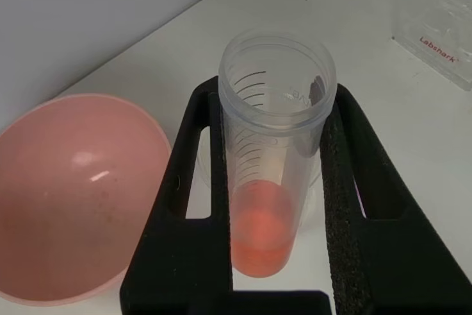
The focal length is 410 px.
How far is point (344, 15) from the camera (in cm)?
43.3
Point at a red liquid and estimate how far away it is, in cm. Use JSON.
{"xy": [261, 206], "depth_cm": 13.0}
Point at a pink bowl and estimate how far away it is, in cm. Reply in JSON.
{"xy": [68, 173], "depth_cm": 35.3}
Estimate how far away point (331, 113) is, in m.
0.111
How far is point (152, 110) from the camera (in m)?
0.398
